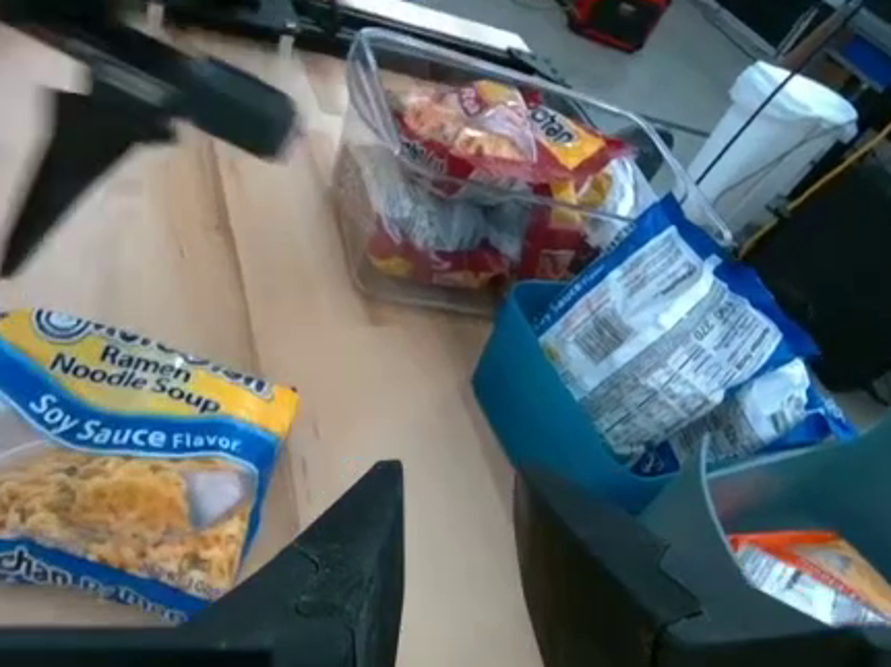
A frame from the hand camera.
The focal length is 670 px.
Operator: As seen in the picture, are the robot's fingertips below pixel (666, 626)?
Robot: No.
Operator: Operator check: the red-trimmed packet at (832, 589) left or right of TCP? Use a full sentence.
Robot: Relative to the end effector, the red-trimmed packet at (832, 589) falls on the right.
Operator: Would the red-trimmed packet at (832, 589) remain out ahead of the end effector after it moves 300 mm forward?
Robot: No
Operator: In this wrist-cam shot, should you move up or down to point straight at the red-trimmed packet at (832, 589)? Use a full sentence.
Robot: As shown by the wrist cam, the gripper reaches the red-trimmed packet at (832, 589) in aim by moving down.
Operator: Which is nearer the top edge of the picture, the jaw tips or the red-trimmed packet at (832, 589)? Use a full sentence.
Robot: The jaw tips are closer to the top edge than the red-trimmed packet at (832, 589).
